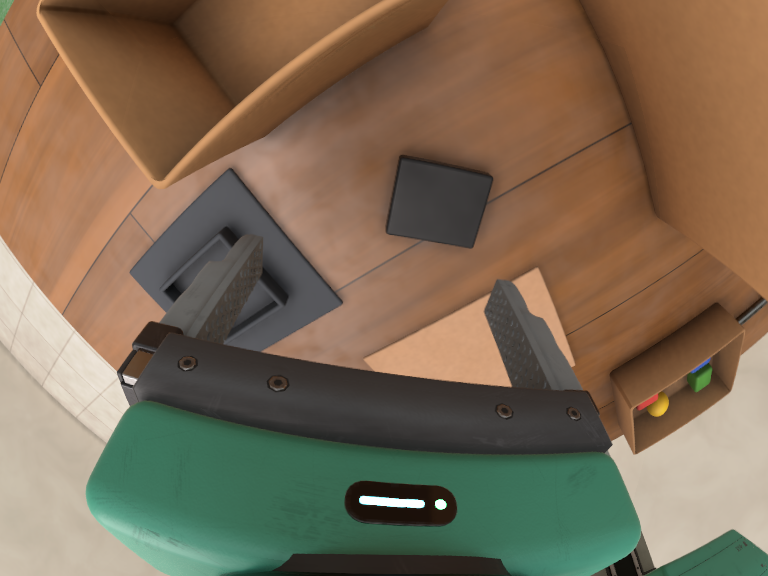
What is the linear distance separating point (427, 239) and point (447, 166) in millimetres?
46

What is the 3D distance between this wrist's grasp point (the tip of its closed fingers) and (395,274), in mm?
75

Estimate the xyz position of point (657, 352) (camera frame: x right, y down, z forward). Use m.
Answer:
(0.267, 0.063, 0.272)

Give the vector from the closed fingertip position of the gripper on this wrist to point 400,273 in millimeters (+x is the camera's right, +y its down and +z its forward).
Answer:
(13, -4, 74)

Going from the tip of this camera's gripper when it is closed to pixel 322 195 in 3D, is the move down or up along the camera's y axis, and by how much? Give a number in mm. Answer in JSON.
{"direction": "up", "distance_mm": 50}

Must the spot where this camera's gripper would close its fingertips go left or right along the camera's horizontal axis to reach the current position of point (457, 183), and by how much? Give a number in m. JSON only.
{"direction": "right", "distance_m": 0.044}

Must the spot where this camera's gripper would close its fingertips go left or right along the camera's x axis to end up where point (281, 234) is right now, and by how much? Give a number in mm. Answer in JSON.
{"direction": "left", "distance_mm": 63}

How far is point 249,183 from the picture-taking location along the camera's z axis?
20.4cm

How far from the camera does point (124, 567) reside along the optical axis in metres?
1.398

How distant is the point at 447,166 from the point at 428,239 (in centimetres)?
4.6

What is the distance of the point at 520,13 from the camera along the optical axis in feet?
0.489

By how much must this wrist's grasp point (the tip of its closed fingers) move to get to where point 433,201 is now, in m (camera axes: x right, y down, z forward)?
(0.031, -0.044, 0.035)

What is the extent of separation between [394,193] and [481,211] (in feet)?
0.173

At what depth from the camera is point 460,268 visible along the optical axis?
0.236 meters

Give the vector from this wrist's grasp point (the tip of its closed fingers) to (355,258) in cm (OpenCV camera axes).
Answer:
(-1.7, -1.3, 6.7)

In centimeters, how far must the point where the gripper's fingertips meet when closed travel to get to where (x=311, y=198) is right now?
7.9

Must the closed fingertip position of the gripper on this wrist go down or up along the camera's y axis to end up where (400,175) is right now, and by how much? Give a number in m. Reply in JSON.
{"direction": "up", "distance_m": 0.057}

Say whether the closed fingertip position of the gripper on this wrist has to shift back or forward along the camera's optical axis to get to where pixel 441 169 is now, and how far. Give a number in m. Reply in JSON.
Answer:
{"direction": "forward", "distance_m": 0.025}

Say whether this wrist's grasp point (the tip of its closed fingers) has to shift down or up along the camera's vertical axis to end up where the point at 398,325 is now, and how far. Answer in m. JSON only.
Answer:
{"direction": "down", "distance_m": 0.034}

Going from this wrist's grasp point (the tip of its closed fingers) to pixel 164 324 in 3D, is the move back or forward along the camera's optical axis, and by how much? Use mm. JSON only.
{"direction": "back", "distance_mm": 77}
